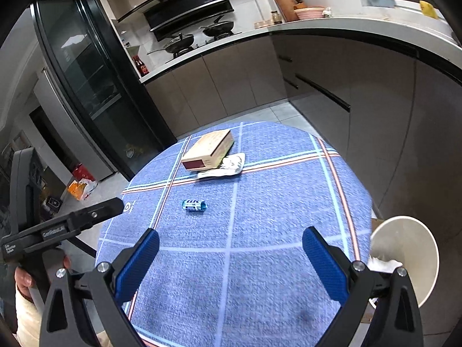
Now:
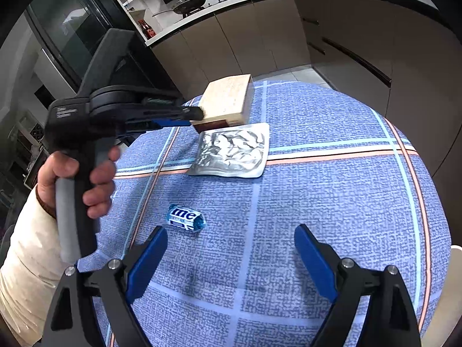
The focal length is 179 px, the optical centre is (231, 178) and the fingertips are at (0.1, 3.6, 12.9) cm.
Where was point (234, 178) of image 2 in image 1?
[223, 181]
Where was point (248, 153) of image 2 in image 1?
[231, 166]
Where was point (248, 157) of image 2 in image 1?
[231, 168]
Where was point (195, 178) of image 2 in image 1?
[198, 184]
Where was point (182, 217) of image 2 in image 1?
[193, 202]
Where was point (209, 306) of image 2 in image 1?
[211, 250]
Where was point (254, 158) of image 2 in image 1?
[234, 168]
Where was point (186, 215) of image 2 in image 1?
[196, 201]
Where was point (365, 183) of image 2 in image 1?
[297, 175]
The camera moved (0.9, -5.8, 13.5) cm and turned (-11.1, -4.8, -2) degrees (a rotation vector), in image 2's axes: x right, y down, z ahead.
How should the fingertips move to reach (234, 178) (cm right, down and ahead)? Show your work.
In image 1: (223, 181)
Lens distortion: small
Without the rotation = (223, 181) rotated by (11.1, 4.8, 2) degrees = (239, 146)
Parallax in y = 146 - 178 = -32 px
Pixels from centre = 146 - 178 = -32 px
Depth = (focal length × move down - pixels from centre × move ahead) / parallax = (179 × (-5.8) - (-32) × 13.5) / (-32) = (-1038.2 - (-432)) / (-32) = -606.2 / (-32) = 18.9 cm
Right of the camera = (x - centre x) × depth / focal length = (234 - 231) × 18.9 / 179 = 0.3 cm
Down from the camera = (y - centre y) × depth / focal length = (178 - 178) × 18.9 / 179 = 0.0 cm
From the fingertips = (right, down, depth) - fingertips = (0.3, 0.0, 18.9) - (0.1, 3.6, 12.9) = (0.2, -3.6, 6.0) cm
If I closed now, would that point be between the fingertips? no
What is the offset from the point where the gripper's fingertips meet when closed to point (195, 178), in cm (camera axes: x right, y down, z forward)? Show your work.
In image 1: (198, 184)
Lens distortion: small
Without the rotation = (198, 184) rotated by (11.1, 4.8, 2) degrees = (213, 148)
Parallax in y = 148 - 178 = -30 px
Pixels from centre = 148 - 178 = -30 px
Depth = (focal length × move down - pixels from centre × move ahead) / parallax = (179 × (-5.8) - (-30) × 13.5) / (-30) = (-1038.2 - (-405)) / (-30) = -633.2 / (-30) = 21.1 cm
Right of the camera = (x - centre x) × depth / focal length = (195 - 231) × 21.1 / 179 = -4.2 cm
Down from the camera = (y - centre y) × depth / focal length = (178 - 178) × 21.1 / 179 = 0.0 cm
From the fingertips = (right, down, depth) - fingertips = (-4.2, 0.0, 21.1) - (0.1, 3.6, 12.9) = (-4.3, -3.6, 8.2) cm
If I closed now, would that point be between the fingertips? no
